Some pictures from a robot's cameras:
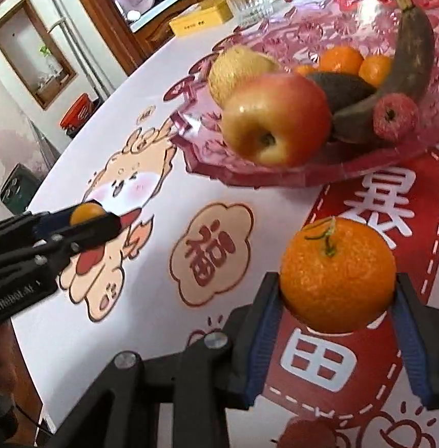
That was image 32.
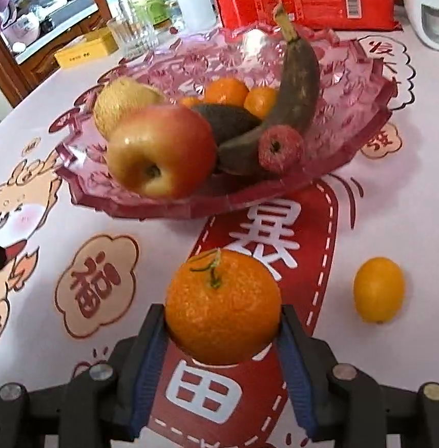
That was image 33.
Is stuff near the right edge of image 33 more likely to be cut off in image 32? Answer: yes
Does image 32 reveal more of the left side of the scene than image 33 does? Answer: yes
